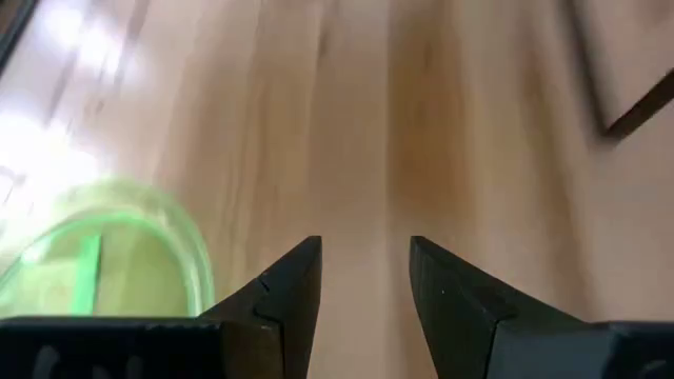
Tell me how far into the scene the translucent neon green round plate near (111, 257) sits, measured from the camera. A rough figure will do. Don't use digits.
one hundred ninety-two millimetres

Compute the lateral displacement of the translucent neon green round plate near (111, 257) from the center of the fingertips. A rough figure will do. Don't use digits.
one hundred forty millimetres to the left

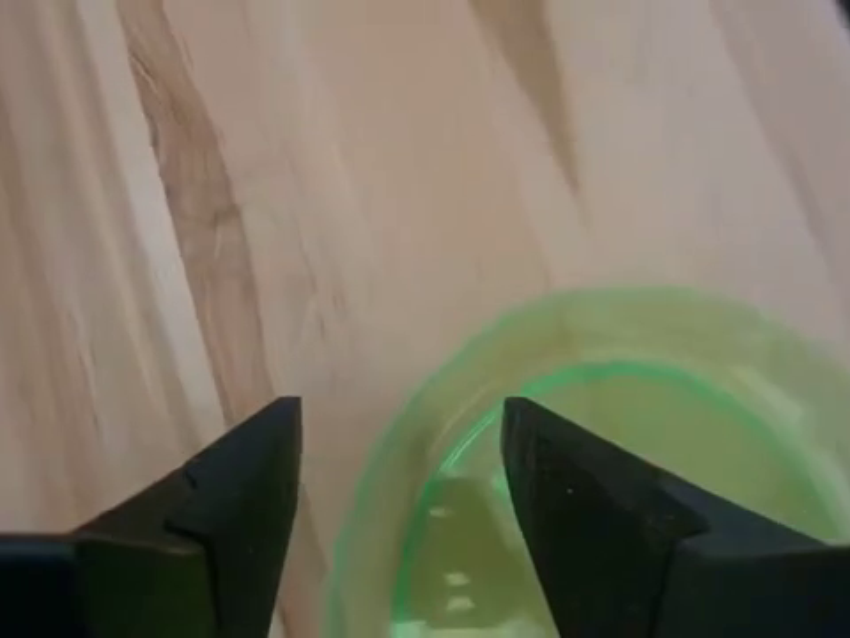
Tell me how far into the scene the translucent neon green round plate near (659, 364) sits, measured from the camera. A rough figure will do. Don't use digits.
one hundred sixty-eight millimetres

Compute the lateral displacement of the translucent neon green round plate near (659, 364) from the center of the fingertips. A rough figure will do. Don't use digits.
seventy-eight millimetres to the right

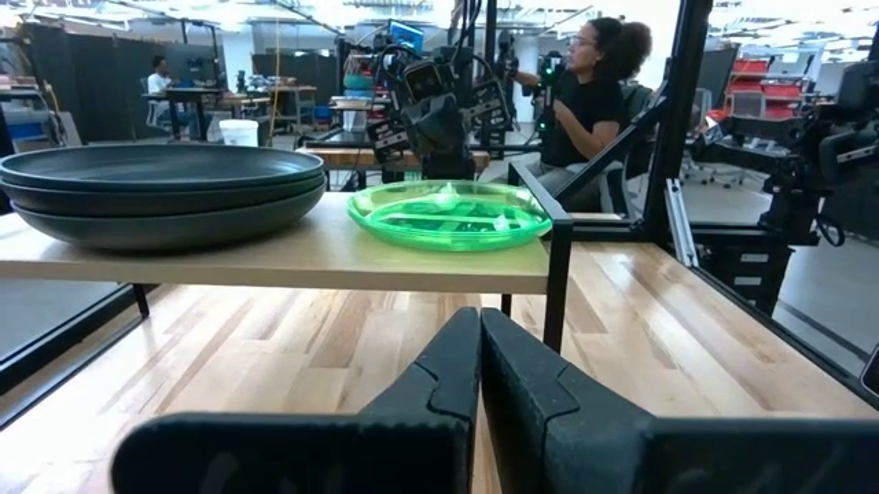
Tell me how far into the scene the translucent neon green round plate near (434, 214) sits, measured from the camera. A rough figure will do. Don't use digits.
three hundred fifty millimetres

Compute the lateral displacement of the dark grey plate near (199, 231) from the center of the fingertips. A rough figure will do. Don't use digits.
one hundred fifty millimetres to the left

